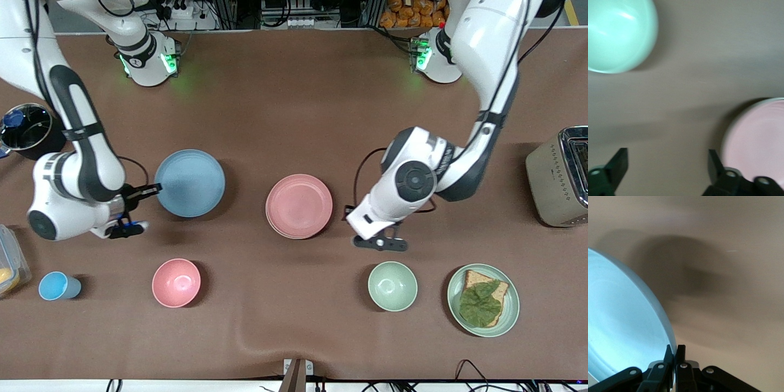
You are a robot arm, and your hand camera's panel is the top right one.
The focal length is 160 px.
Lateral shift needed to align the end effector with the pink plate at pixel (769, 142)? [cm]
17.8 cm right, roughly.
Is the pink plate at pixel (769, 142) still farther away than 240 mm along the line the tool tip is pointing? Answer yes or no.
No.
